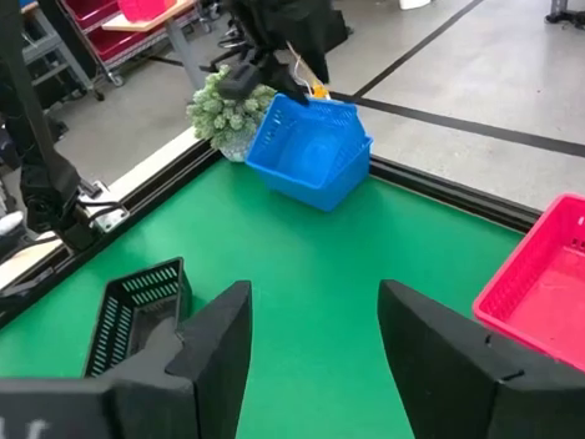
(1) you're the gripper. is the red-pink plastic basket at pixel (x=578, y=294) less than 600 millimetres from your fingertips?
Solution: yes
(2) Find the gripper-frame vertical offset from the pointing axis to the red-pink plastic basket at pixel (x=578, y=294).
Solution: down 123 millimetres
